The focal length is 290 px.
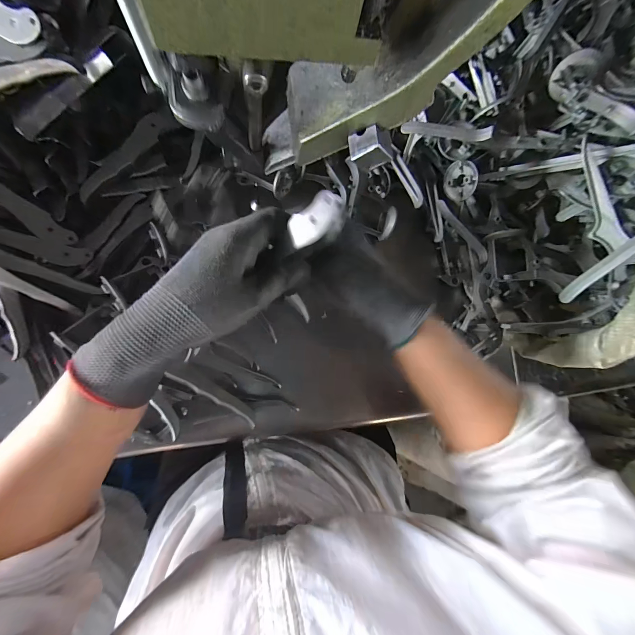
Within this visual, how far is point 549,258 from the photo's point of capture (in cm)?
36.0

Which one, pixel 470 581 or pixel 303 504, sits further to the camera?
pixel 303 504

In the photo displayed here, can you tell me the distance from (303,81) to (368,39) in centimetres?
8.1

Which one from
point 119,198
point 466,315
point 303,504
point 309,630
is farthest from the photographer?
point 466,315

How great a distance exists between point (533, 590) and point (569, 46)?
19.11 inches

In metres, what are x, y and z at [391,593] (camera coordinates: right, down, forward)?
(0.042, 0.156, 0.166)

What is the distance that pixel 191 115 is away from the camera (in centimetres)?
15.6

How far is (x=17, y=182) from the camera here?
10.79 inches

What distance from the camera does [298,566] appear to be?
0.580 ft

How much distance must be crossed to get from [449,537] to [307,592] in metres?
0.12

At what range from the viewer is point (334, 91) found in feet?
0.57

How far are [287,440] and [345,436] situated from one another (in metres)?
0.09

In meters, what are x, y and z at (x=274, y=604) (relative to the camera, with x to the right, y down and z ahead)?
(-0.023, 0.154, 0.158)

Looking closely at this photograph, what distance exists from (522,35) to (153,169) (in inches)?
18.33

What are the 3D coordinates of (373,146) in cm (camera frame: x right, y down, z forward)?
(3.3, -10.0, 17.2)

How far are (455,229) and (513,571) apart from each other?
330 mm

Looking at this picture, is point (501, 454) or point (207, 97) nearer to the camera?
point (207, 97)

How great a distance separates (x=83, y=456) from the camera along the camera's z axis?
0.585 ft

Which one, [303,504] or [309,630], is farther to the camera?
[303,504]

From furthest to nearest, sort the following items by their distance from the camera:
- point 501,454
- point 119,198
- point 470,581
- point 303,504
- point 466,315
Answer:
point 466,315, point 119,198, point 303,504, point 501,454, point 470,581

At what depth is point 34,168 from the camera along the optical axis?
0.28 metres

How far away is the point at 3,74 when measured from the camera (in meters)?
0.23

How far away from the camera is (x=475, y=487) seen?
25.3 centimetres
